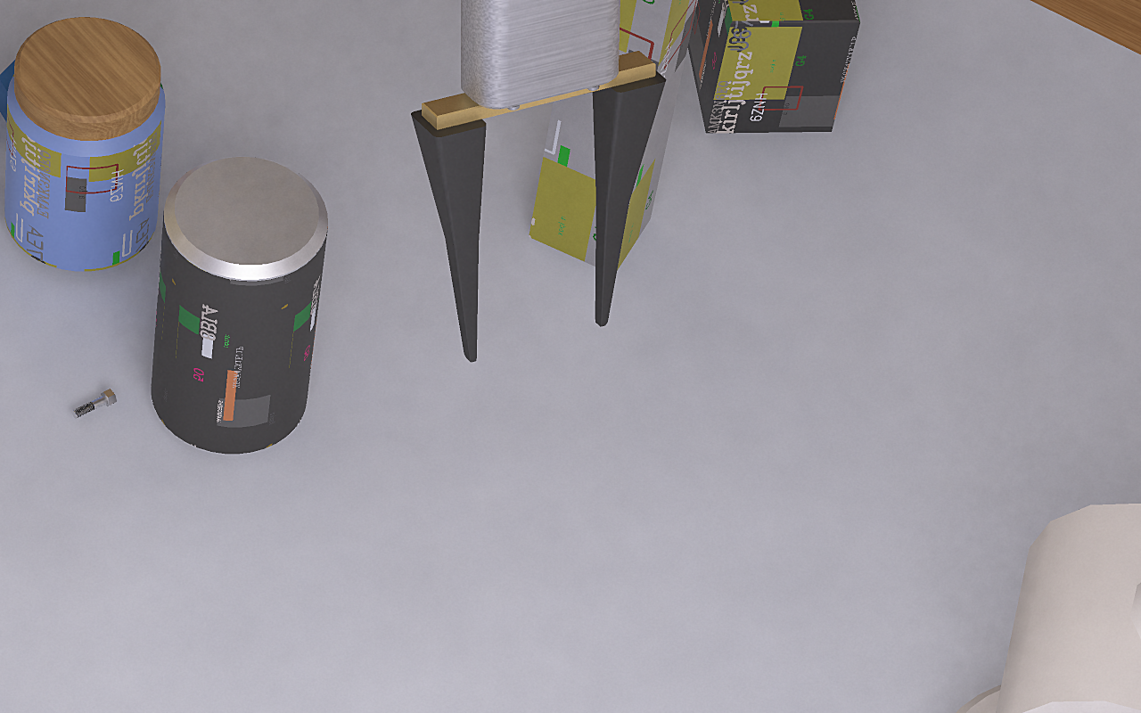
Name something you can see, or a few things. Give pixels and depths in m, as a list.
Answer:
- jar (84, 144): 1.625 m

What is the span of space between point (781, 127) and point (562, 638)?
0.311m

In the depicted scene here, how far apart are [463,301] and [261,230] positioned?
0.352 ft

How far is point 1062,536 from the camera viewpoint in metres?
1.483

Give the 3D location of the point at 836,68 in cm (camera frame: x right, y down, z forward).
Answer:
(12.1, -13.1, 176.6)

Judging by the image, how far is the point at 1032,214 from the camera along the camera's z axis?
5.852 feet

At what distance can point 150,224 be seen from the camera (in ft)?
5.540

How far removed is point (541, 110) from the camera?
178.5cm

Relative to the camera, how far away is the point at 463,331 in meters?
1.506

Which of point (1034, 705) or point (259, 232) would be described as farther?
point (259, 232)

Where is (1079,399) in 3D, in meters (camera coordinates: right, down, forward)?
(0.225, 0.019, 1.716)

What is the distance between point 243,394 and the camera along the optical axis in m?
1.601

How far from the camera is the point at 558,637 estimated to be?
159.9cm

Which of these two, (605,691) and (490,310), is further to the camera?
(490,310)

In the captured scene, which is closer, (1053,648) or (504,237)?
(1053,648)

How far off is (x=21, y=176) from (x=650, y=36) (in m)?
0.274

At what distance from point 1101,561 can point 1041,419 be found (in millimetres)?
250

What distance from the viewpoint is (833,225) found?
5.786 feet
